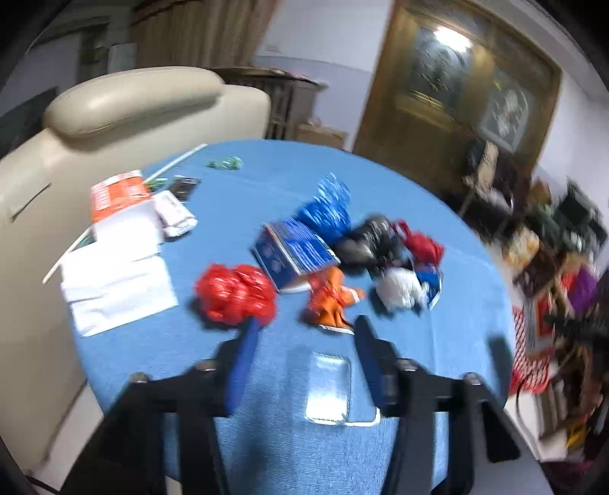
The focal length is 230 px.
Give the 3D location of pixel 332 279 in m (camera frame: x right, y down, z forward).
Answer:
(0.032, 0.020, 0.256)

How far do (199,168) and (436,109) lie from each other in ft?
8.486

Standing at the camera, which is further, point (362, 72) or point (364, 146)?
point (364, 146)

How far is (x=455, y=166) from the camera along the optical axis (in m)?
2.127

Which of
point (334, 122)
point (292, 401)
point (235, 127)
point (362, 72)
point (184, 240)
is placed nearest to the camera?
point (292, 401)

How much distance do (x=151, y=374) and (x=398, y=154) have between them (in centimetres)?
281.3

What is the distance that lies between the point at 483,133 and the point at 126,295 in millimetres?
3062

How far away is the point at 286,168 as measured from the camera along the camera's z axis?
1.733 ft

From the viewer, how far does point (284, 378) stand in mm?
191

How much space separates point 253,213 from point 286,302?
17.5 centimetres

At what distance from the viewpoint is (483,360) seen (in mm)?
234

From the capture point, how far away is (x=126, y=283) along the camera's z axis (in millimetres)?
191

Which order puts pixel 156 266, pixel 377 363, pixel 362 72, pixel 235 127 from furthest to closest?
pixel 362 72, pixel 235 127, pixel 156 266, pixel 377 363

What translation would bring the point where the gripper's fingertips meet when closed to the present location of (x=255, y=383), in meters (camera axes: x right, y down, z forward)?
(-0.041, 0.072, 0.051)

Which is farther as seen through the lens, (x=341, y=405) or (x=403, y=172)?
(x=403, y=172)

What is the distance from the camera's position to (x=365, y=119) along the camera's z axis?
2156 millimetres

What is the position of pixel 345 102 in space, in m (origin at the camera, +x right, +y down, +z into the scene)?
(0.454, -1.731, 2.099)

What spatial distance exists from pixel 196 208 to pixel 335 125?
248.8 centimetres

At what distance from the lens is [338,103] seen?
6.984 ft

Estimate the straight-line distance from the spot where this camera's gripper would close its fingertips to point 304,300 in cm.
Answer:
13.0

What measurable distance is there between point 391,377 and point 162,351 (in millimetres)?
201

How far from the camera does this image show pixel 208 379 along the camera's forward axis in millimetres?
69

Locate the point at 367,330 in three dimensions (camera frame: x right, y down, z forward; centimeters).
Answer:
(2.9, 3.1, 10.0)

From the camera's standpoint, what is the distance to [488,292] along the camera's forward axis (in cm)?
34.7

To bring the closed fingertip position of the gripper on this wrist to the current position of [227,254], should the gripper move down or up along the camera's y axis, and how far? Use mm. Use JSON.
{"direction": "up", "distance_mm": 43}

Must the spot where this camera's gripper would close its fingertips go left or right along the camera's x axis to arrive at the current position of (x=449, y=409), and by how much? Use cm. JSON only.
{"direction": "right", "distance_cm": 5.2}

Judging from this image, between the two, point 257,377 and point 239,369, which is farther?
point 257,377
